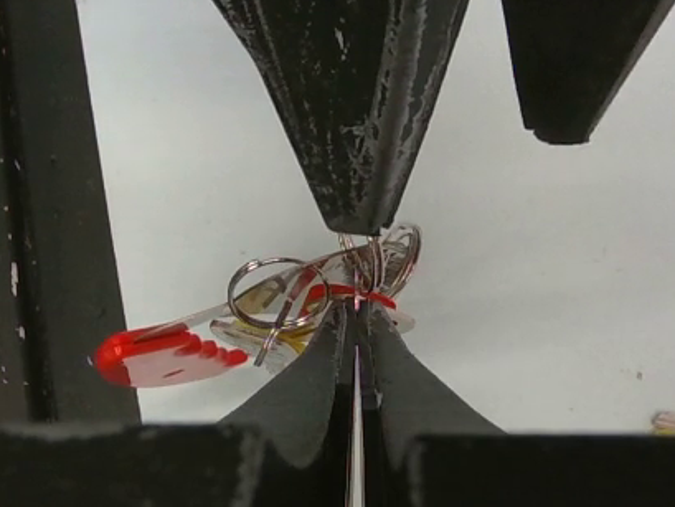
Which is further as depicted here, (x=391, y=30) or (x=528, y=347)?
(x=528, y=347)

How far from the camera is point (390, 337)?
0.12 m

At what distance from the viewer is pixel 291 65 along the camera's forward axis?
0.09 meters

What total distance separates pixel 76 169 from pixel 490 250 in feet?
0.70

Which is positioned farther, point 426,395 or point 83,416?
point 83,416

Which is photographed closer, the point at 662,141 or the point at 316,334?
the point at 316,334

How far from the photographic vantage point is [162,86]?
0.33 m

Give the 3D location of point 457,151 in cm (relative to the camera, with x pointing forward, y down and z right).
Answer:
(35.7, -5.7, 6.7)

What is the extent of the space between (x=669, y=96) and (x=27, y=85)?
37.8 centimetres

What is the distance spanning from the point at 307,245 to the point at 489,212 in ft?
0.34

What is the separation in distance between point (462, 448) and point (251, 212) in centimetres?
29.3

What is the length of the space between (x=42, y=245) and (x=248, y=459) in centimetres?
30.0

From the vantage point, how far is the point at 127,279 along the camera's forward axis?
0.30m

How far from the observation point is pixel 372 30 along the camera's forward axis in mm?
75

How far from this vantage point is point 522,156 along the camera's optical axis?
14.35 inches

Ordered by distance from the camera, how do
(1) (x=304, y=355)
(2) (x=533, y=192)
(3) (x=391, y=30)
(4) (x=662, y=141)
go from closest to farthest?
(3) (x=391, y=30)
(1) (x=304, y=355)
(2) (x=533, y=192)
(4) (x=662, y=141)

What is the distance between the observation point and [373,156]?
0.285 feet

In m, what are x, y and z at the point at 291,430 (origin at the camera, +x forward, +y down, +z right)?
(0.077, 0.021, -0.005)

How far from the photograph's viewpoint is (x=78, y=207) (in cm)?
31.3

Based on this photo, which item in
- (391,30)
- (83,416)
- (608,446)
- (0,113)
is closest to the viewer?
(608,446)

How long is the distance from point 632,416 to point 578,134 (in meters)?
0.26

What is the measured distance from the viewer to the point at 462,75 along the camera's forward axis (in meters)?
0.38

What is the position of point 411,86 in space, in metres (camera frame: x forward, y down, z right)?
(0.079, -0.021, 0.009)
